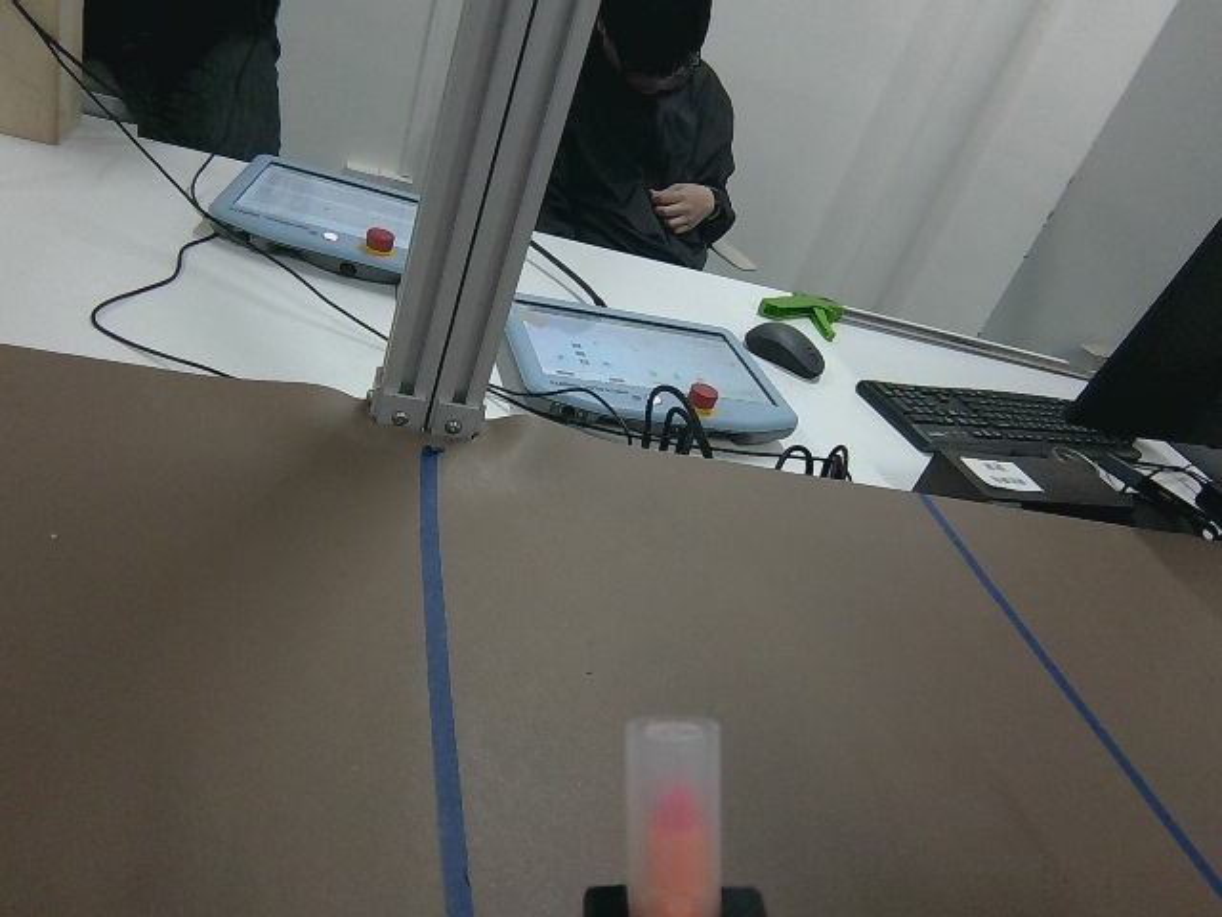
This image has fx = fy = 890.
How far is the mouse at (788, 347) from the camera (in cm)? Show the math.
Real size ≈ 10.3 cm
Opposite edges: (751, 330), (824, 364)
Apparent size = √((824 − 751)² + (364 − 330)²) = 81 px
Distance from the camera = focal length × real size ÷ apparent size = 890 × 10.3 ÷ 81 = 113.2 cm
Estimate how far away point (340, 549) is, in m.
0.451
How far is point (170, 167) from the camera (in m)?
1.031
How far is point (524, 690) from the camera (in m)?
0.413
